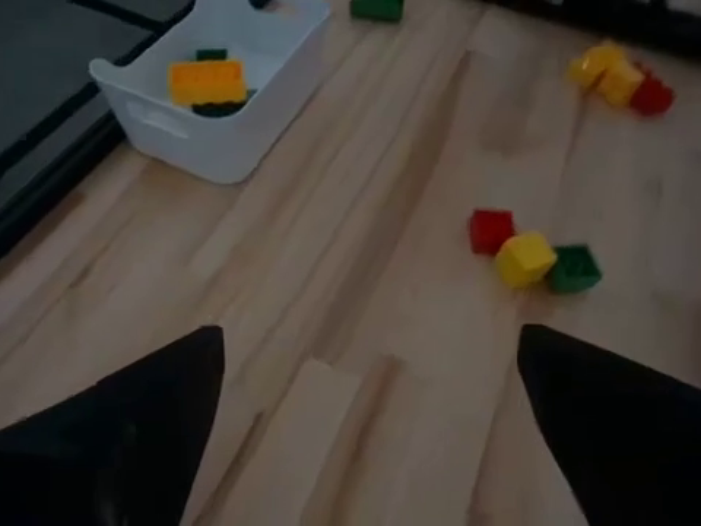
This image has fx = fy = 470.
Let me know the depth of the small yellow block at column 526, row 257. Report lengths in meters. 0.362 meters
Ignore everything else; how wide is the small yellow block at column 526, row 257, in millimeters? 43 millimeters
